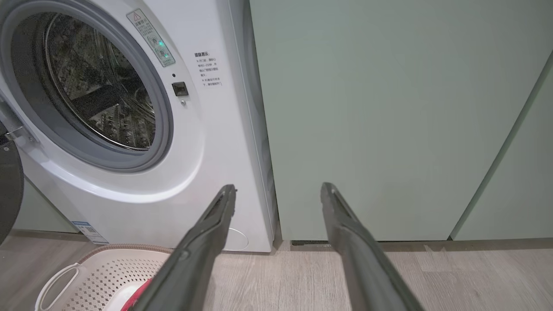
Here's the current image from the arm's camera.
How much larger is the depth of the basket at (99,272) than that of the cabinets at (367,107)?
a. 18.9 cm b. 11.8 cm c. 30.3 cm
a

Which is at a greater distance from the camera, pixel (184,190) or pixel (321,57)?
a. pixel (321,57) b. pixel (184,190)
b

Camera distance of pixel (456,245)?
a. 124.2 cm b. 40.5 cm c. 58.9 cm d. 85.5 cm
c

